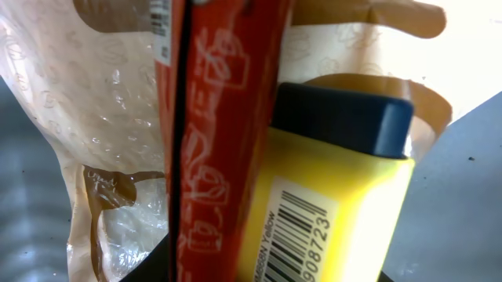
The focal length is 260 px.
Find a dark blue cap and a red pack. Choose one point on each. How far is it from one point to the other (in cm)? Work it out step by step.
Dark blue cap: at (341, 117), depth ≈ 5.2 cm
Red pack: at (227, 117), depth ≈ 4.6 cm
Gap across the image ≈ 2.3 cm
Depth gap = 5.2 - 4.6 = 0.6 cm
Distance = √(gap across the image² + depth gap²) = √(2.3² + 0.6²) = 2.4 cm
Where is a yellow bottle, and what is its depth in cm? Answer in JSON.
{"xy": [314, 211], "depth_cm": 5.4}
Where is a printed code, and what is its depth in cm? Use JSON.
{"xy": [294, 223], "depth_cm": 5.6}
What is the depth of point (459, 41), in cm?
6.6
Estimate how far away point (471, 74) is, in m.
0.071
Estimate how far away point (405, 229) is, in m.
0.100
